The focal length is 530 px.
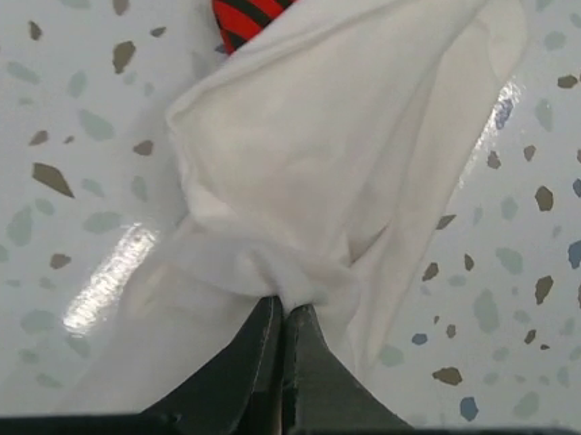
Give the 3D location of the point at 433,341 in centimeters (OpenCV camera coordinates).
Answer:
(8.8, 7.6, 32.1)

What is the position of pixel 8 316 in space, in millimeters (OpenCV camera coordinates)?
(-156, 55, 297)

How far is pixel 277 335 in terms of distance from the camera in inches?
4.51

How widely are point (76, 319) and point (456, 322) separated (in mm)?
225

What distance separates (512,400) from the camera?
1.075 ft

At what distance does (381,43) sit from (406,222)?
10.3 cm

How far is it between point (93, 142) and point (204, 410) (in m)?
0.25

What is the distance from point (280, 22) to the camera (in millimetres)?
248

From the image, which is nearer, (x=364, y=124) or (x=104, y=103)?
(x=364, y=124)

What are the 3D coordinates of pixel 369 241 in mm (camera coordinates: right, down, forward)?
(44, 13, 291)

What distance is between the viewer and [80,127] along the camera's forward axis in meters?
0.30

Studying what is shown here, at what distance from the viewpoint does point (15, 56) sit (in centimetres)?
29.2

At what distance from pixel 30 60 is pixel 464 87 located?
0.800ft

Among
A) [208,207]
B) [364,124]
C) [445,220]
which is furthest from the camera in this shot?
[445,220]

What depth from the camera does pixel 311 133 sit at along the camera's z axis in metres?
0.25

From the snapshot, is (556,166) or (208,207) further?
(556,166)

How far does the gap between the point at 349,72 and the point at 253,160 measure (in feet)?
0.21

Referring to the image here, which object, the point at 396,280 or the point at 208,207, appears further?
the point at 396,280

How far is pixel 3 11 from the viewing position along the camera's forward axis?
0.29 metres

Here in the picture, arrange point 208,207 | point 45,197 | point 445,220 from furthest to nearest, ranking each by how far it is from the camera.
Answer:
point 445,220 > point 45,197 > point 208,207

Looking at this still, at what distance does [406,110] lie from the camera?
0.881ft

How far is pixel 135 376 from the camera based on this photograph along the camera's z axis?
0.973 ft

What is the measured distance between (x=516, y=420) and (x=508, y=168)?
0.532 feet
